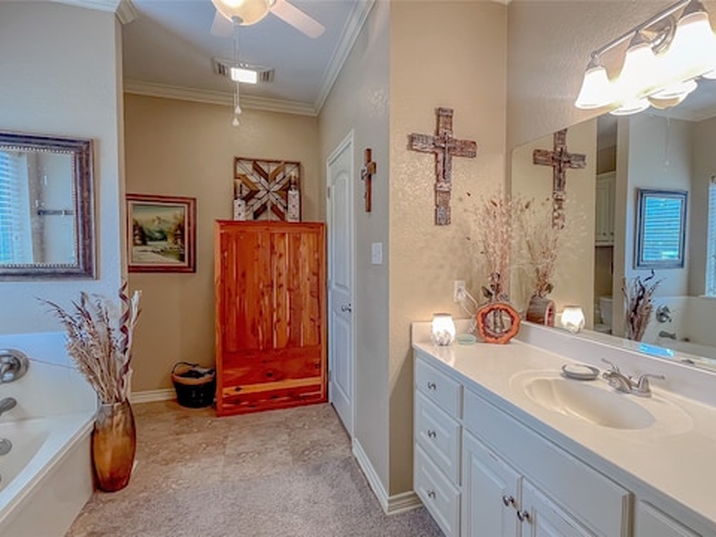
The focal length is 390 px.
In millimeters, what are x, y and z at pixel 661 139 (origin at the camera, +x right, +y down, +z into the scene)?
(1121, -477, 1322)

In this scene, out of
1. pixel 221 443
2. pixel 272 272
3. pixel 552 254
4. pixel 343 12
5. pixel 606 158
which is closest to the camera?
pixel 606 158

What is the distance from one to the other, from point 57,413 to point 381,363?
1867 millimetres

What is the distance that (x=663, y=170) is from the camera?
1317 mm

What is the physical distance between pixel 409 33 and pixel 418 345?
155 centimetres

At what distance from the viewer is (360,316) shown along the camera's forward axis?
2512 millimetres

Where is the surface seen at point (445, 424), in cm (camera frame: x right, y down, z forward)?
(38, 67, 165)

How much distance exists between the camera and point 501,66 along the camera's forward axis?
2.09m

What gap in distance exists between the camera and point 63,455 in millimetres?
2020

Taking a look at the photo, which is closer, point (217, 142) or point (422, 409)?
point (422, 409)

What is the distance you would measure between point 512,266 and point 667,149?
0.87 metres

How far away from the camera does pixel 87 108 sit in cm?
240

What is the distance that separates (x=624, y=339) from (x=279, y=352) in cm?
262

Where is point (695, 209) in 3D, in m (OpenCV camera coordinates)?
(1.14, -0.20, 1.19)

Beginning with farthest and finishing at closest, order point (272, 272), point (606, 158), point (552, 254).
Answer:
point (272, 272)
point (552, 254)
point (606, 158)

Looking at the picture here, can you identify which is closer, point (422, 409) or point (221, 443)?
point (422, 409)

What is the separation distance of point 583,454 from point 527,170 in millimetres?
1481

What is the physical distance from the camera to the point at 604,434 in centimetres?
94

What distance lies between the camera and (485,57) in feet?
6.76

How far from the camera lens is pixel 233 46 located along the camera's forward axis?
284 centimetres

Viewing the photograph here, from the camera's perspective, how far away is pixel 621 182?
151 cm

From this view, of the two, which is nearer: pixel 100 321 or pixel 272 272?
pixel 100 321

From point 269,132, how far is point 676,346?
353cm
